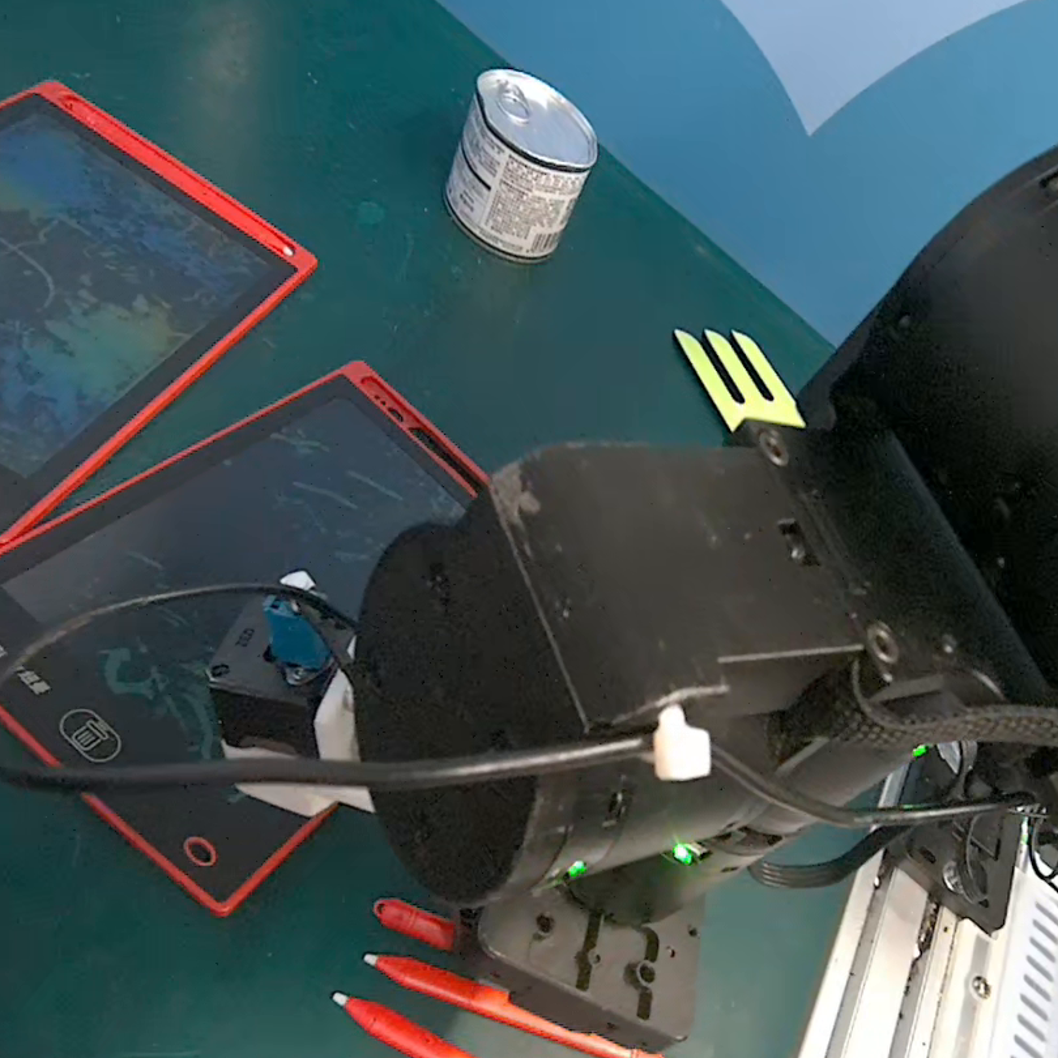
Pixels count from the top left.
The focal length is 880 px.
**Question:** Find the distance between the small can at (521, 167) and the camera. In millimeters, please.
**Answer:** Somewhere near 475 mm.

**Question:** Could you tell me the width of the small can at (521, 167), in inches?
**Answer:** Around 2.7 in across.

